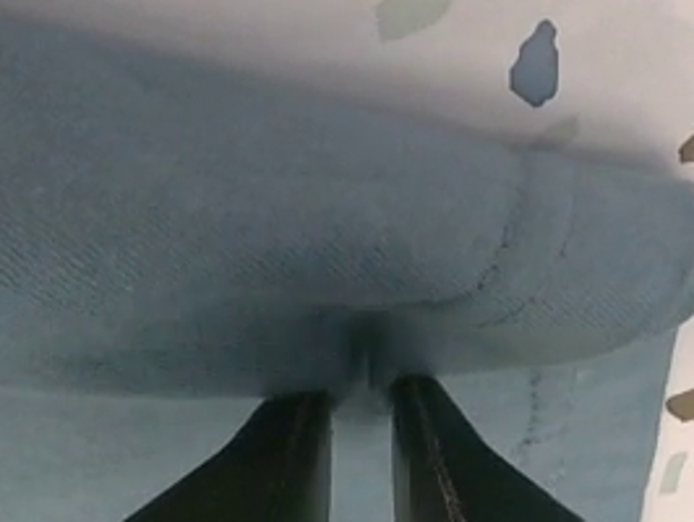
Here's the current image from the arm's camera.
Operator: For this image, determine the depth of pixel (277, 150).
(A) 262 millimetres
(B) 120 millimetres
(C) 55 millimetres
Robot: B
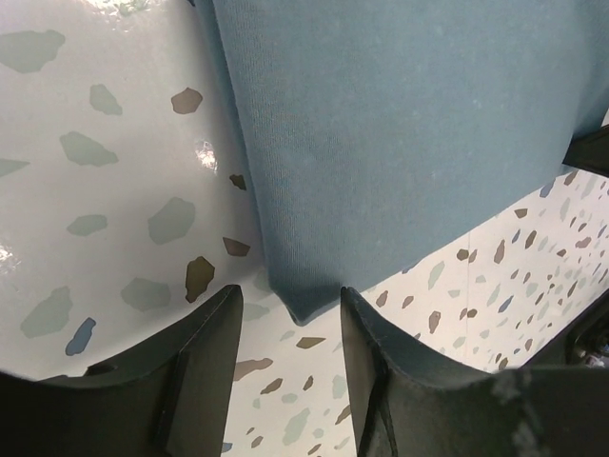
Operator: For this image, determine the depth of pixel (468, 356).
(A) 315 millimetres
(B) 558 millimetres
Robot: A
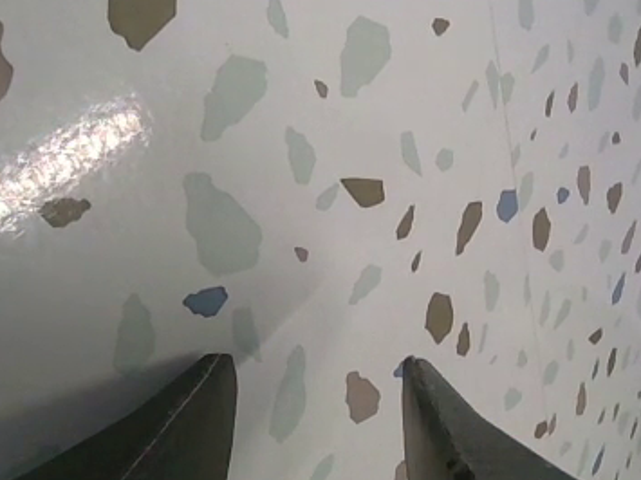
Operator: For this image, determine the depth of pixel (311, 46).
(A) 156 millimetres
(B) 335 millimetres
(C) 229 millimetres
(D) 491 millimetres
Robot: A
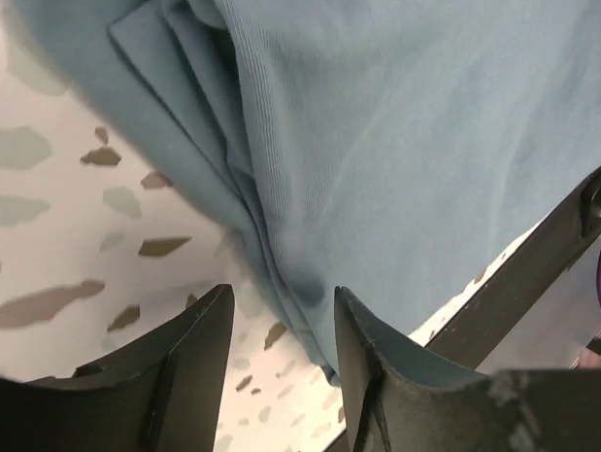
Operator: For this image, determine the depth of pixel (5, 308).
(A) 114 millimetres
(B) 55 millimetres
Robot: A
